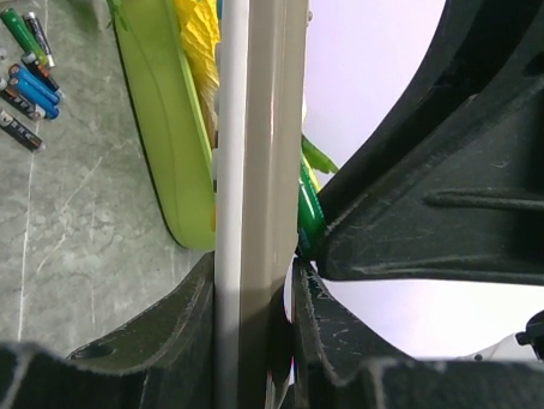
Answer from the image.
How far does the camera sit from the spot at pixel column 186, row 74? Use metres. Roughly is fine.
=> about 0.49 metres
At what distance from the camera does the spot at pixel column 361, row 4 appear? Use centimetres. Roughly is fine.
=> about 78 centimetres
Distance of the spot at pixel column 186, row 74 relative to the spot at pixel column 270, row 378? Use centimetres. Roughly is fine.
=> about 42 centimetres
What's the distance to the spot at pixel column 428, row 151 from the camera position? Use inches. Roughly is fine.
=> about 5 inches
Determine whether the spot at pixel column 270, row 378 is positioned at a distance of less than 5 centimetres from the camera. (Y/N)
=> N
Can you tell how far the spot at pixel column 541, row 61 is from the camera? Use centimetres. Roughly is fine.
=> about 12 centimetres
